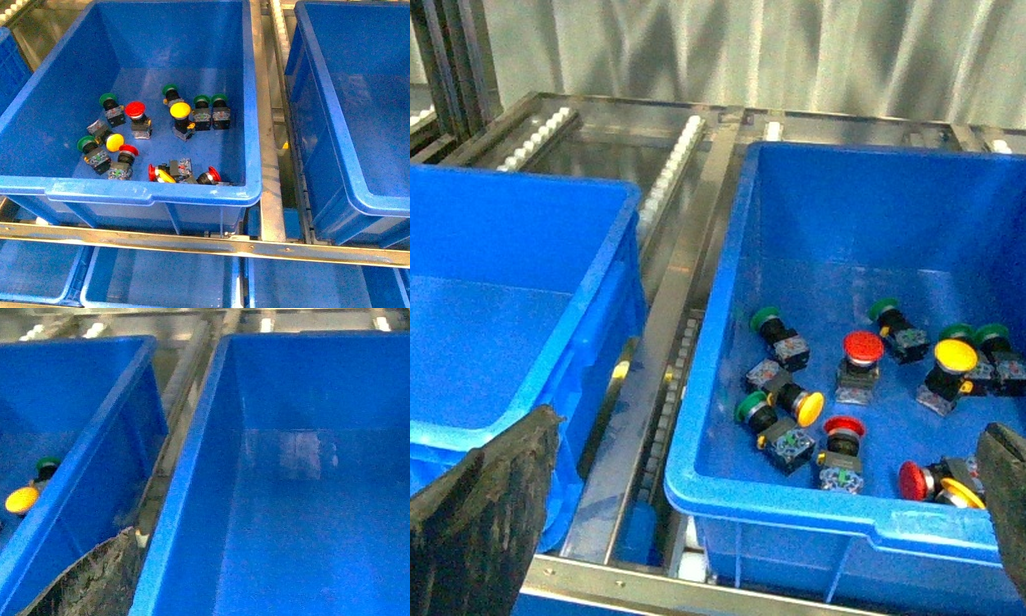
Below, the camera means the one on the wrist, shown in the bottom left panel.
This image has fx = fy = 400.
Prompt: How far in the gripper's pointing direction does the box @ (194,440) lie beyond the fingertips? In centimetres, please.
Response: about 29.9 centimetres

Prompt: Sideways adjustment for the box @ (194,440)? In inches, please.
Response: 3.3 inches to the left

